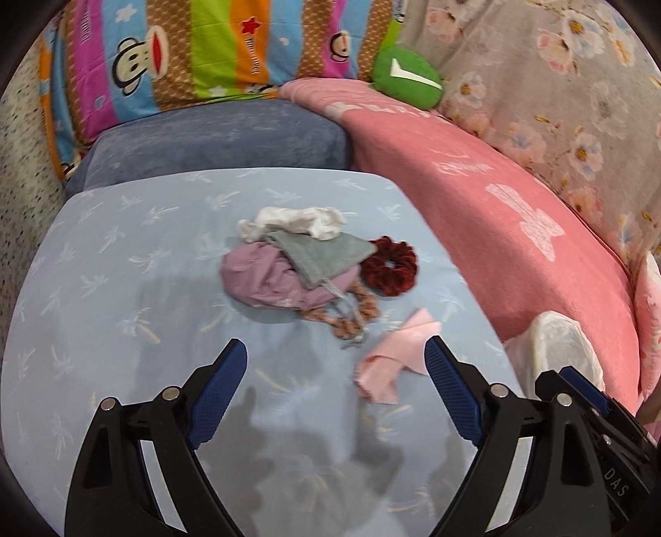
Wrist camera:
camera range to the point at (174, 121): 528 mm.
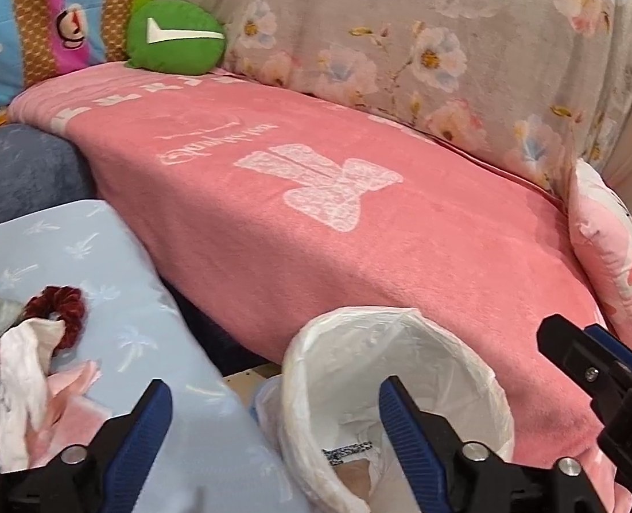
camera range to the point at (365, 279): 407 mm.
